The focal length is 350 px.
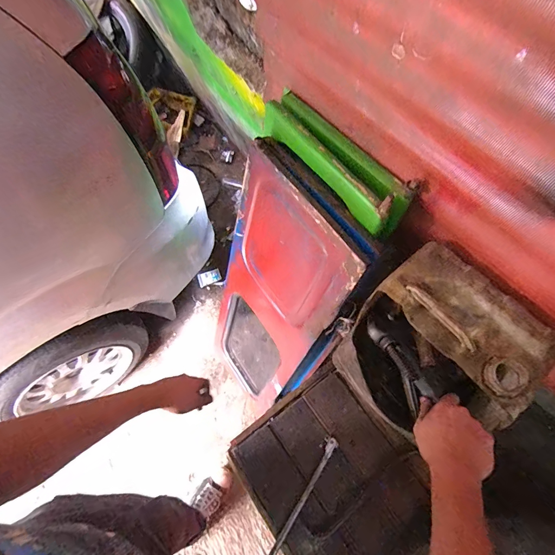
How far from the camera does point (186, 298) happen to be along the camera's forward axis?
5.487 ft

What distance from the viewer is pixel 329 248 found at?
2.122ft

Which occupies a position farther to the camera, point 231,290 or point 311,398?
point 231,290

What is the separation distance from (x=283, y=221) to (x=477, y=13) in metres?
0.455

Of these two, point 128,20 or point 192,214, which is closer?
point 192,214

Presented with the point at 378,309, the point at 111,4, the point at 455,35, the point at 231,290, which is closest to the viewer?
the point at 455,35

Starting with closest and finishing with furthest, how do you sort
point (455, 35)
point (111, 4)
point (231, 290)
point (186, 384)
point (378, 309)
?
point (455, 35) < point (186, 384) < point (378, 309) < point (231, 290) < point (111, 4)

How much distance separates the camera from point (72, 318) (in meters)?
1.023

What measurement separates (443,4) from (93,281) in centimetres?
96.6

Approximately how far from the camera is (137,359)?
1407 millimetres

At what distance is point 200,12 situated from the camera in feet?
3.904

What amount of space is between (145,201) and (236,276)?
1.090 ft

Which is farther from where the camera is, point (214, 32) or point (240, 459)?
point (214, 32)

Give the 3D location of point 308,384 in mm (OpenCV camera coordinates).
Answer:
(73, 253, 840)

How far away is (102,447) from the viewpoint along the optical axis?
1505mm

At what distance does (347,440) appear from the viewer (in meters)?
0.770

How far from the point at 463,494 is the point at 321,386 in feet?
1.395

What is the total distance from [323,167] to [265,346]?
1.169 metres

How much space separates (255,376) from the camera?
5.393ft

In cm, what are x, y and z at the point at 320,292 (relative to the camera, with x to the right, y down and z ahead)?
(8.9, 3.2, 73.5)

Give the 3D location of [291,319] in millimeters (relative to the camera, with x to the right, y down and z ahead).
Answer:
(35, 102, 860)

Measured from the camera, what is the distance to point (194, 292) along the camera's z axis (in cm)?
165.8

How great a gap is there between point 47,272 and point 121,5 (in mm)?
1582
